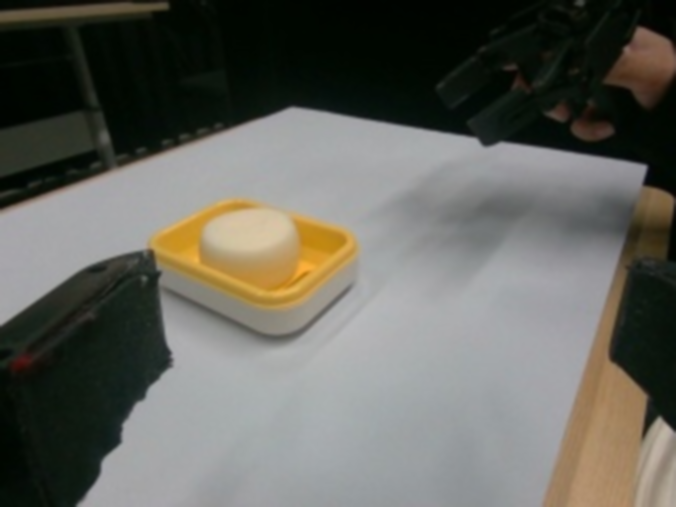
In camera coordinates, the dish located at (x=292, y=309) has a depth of 0.27 meters.
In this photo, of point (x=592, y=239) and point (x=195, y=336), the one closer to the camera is point (x=195, y=336).
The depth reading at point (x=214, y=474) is 0.21 meters.
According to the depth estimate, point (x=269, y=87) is 1.28 meters from the camera.
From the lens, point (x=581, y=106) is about 0.32 meters away.
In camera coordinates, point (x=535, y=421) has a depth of 0.23 meters.
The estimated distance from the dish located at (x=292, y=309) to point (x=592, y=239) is 0.26 meters.
